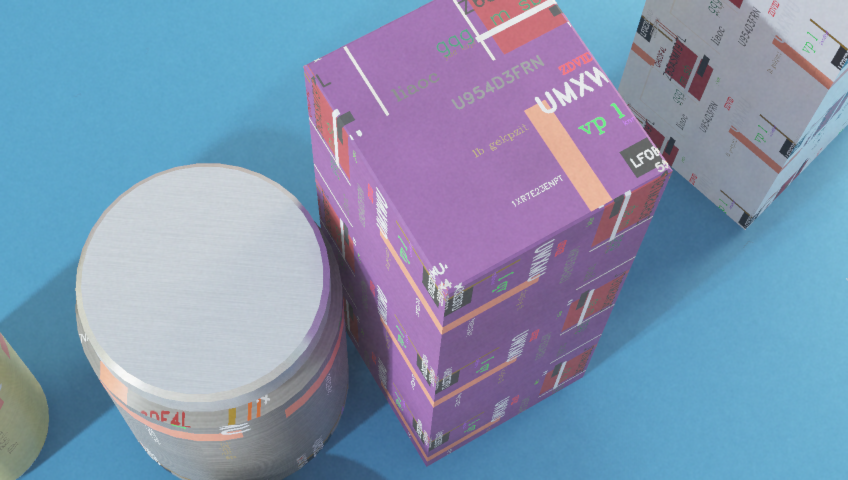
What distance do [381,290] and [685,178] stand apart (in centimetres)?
18.9

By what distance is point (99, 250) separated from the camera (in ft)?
1.57

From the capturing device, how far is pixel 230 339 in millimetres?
471

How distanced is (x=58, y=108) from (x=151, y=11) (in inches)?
2.21

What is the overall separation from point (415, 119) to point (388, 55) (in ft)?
0.07

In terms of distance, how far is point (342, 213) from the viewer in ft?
1.56

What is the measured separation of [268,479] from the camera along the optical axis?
22.16 inches

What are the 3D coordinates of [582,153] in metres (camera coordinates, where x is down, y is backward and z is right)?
(-0.023, -0.408, 0.041)

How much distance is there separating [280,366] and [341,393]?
0.299ft

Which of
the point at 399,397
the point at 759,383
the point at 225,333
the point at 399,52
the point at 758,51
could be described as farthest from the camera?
the point at 759,383

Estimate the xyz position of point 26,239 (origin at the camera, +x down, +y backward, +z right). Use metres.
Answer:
(0.000, -0.608, -0.154)

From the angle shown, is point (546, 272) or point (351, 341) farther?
point (351, 341)

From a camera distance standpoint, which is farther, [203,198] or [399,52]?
[203,198]

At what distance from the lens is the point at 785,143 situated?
0.54 m

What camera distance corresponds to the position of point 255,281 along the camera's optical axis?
477 mm

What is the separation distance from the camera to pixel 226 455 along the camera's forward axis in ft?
1.69

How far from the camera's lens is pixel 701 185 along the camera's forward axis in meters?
0.62
